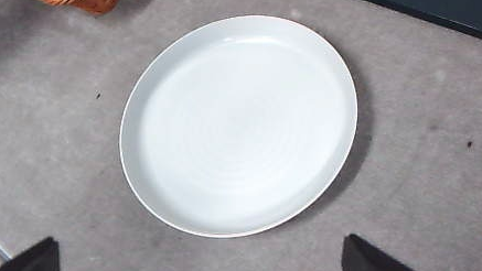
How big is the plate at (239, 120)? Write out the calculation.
Real size ≈ 18.5 cm
Opposite edges: (152, 212), (324, 40)
Size in pixels = √((324 − 152)² + (212 − 40)²) = 243 px
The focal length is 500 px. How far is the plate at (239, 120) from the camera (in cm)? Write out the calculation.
Depth = focal length × real size ÷ size in pixels = 500 × 18.5 ÷ 243 = 38.1 cm
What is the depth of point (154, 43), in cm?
46.2
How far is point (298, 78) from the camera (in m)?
0.389
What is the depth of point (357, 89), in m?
0.374
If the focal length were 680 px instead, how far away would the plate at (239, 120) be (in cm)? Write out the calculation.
Depth = focal length × real size ÷ size in pixels = 680 × 18.5 ÷ 243 = 51.8 cm
